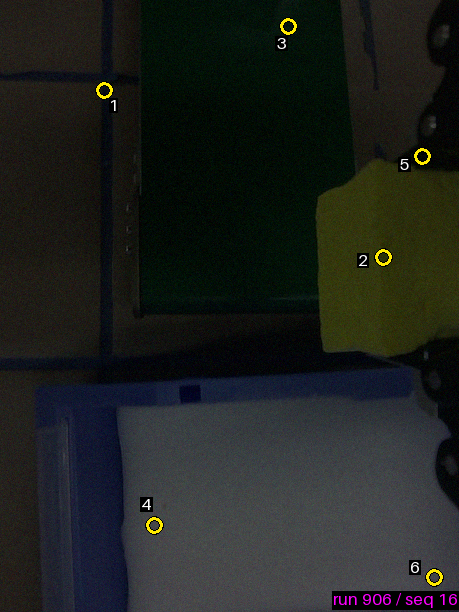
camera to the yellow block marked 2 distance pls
Around 11.6 cm.

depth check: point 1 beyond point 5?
Yes.

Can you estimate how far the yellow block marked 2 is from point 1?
I'd say 30.5 cm.

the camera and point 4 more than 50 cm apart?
No.

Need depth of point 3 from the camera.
Looks like 28.3 cm.

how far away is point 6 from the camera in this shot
It's about 28.7 cm away.

